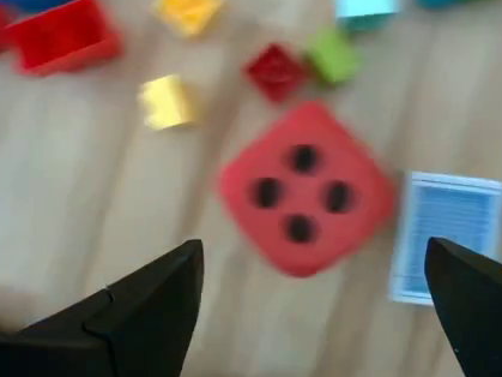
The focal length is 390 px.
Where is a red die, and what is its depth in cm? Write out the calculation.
Pixel: (304, 191)
Endpoints: (259, 138), (356, 251)
Apparent size = sqrt((356 - 259)^2 + (251 - 138)^2) = 149 px
True size: about 8.0 cm
Depth = focal length * true size / apparent size = 390 * 8.0 / 149 = 20.9 cm
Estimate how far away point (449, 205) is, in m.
0.263
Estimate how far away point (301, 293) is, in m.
0.292
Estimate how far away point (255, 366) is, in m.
0.298
